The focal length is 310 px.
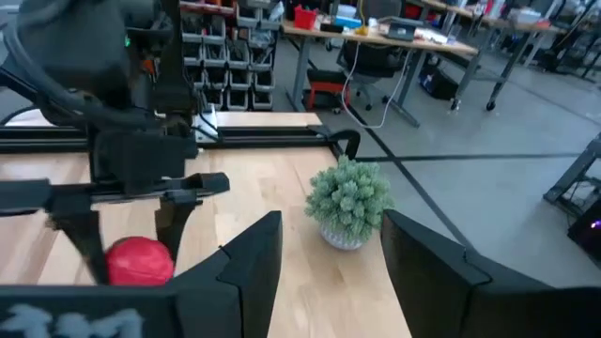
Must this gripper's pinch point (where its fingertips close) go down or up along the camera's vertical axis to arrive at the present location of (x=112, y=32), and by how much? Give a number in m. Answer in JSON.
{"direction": "up", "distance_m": 0.110}

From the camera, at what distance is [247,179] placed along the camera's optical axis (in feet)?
2.086

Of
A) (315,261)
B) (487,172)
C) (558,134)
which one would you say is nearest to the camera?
(315,261)

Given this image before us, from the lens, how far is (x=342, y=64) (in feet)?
9.746

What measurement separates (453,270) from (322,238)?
488 mm

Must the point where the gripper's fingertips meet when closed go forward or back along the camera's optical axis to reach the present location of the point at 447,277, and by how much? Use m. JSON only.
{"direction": "back", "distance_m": 0.045}

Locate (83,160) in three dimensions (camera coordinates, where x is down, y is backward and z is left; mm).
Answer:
(-21, -601, 436)

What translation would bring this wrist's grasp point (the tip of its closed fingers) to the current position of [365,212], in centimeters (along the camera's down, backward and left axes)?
(4.5, -35.1, -8.6)

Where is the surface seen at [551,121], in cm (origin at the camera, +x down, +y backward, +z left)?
(-59.3, -366.0, -303.7)

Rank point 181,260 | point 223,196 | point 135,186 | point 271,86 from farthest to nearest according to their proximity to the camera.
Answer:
point 271,86 > point 223,196 > point 181,260 > point 135,186

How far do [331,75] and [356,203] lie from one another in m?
2.468

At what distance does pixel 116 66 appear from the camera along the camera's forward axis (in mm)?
203

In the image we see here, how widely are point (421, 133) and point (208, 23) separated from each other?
2.022m

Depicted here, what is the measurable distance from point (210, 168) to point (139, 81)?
0.399m

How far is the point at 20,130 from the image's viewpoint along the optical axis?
0.610 metres

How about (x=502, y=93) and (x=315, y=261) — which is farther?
(x=502, y=93)

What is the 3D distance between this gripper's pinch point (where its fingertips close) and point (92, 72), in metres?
0.188

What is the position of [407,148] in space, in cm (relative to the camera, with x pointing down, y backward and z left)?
(-18.2, -256.5, -88.9)

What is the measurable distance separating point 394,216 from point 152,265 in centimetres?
21.9

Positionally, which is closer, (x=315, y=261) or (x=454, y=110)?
(x=315, y=261)

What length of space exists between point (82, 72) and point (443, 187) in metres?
2.331

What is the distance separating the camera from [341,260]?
50.7cm

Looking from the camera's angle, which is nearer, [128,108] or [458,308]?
[458,308]

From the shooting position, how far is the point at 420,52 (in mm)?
2871

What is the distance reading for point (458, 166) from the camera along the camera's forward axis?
2.468m

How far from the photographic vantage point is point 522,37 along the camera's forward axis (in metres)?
3.269

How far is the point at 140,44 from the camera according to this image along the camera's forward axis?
25.4cm
